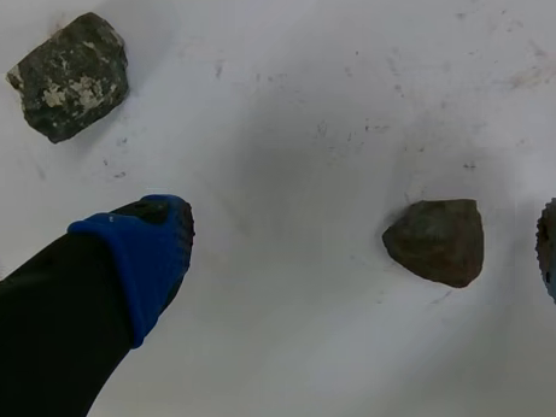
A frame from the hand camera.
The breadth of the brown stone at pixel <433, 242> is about 2.5 centimeters.
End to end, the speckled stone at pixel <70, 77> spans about 2.9 centimeters.
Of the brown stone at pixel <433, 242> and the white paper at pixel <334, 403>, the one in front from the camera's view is the brown stone.
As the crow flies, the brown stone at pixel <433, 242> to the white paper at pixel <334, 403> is 7.8 centimeters.
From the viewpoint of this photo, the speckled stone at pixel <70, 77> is 10.3 centimeters away.
